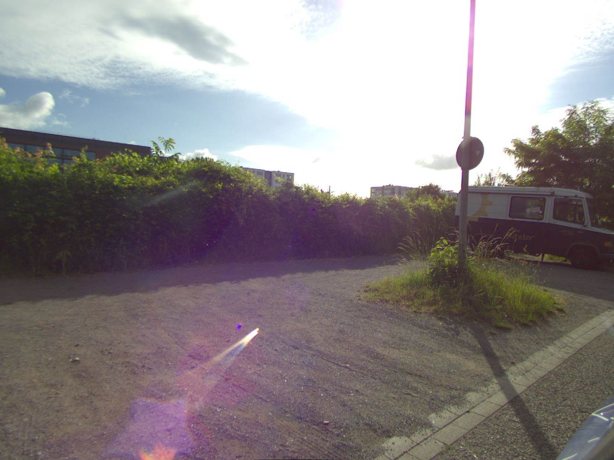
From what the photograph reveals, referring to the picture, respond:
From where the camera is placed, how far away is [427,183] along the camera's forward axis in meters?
35.2

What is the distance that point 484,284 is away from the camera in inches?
256

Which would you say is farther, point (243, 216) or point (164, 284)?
point (243, 216)

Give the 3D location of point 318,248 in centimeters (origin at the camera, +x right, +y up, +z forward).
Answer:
(35, -57, 1179)

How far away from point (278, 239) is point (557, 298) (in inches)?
262

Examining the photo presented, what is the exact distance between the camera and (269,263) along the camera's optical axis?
9.59m

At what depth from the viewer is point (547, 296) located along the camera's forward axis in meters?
7.12

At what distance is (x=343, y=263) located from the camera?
10.6 metres

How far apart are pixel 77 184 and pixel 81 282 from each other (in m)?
2.15

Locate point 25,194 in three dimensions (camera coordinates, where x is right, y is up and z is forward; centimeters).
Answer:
(-523, 64, 694)

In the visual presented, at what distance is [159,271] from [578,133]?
1552cm

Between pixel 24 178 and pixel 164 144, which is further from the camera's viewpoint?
pixel 164 144

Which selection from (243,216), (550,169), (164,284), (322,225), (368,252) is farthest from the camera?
(550,169)

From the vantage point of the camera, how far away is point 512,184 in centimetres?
1484

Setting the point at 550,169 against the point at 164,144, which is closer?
the point at 164,144

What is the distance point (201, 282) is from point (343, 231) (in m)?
6.47

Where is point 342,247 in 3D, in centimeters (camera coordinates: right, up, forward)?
(117, -55, 1253)

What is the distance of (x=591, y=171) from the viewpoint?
13.9 metres

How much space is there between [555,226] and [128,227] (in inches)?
525

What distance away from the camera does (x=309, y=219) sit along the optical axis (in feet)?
38.2

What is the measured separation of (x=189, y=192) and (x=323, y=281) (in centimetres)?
398

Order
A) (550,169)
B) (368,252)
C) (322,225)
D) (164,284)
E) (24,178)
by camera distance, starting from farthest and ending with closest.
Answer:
(550,169)
(368,252)
(322,225)
(24,178)
(164,284)

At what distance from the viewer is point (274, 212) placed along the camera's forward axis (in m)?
10.9
